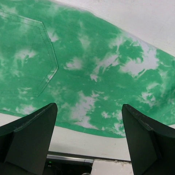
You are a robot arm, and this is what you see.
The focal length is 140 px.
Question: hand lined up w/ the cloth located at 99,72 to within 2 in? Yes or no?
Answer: No

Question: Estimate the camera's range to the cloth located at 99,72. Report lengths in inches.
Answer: The camera is separated from the cloth located at 99,72 by 11.2 in.

